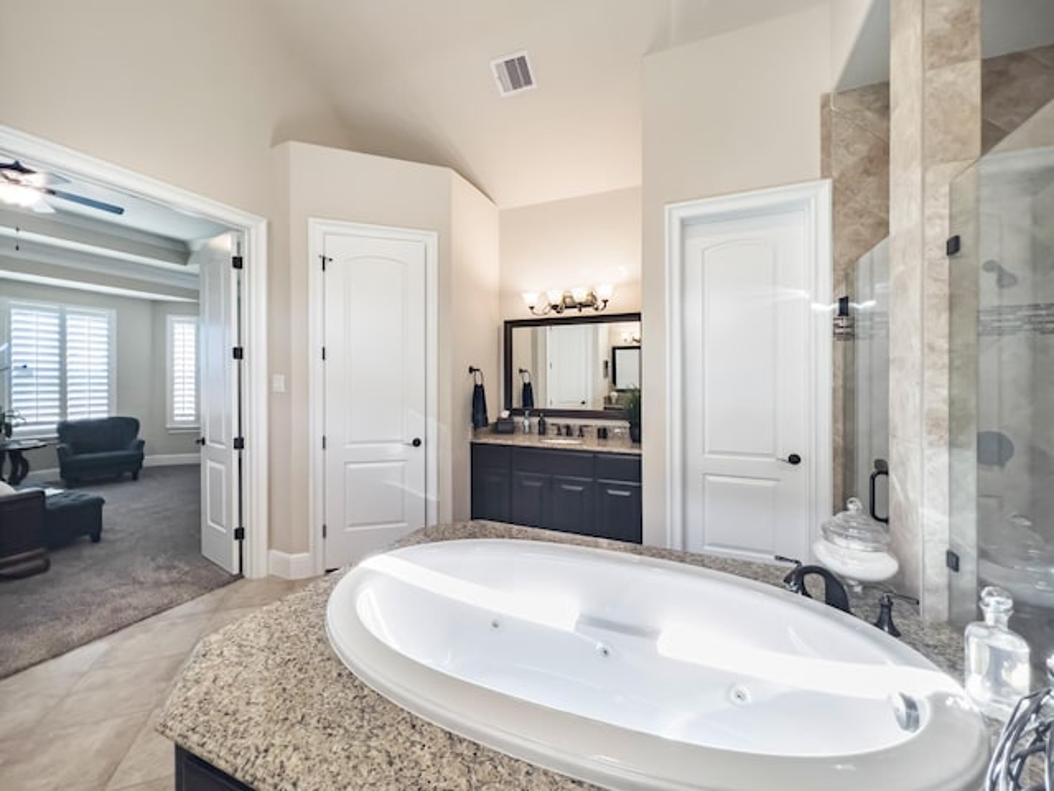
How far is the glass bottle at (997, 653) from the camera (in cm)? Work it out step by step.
Endpoints: (998, 587), (998, 721)
Real span ≈ 25.8 cm
Span in pixels = 721 - 587 = 134 px
Focal length ≈ 460 px
Distance = focal length × real span / span in pixels = 460 × 25.8 / 134 = 88.6 cm
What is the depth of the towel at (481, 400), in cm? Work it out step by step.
Endpoints: (475, 377), (475, 429)
Real span ≈ 40.6 cm
Span in pixels = 429 - 377 = 52 px
Distance = focal length × real span / span in pixels = 460 × 40.6 / 52 = 359.2 cm
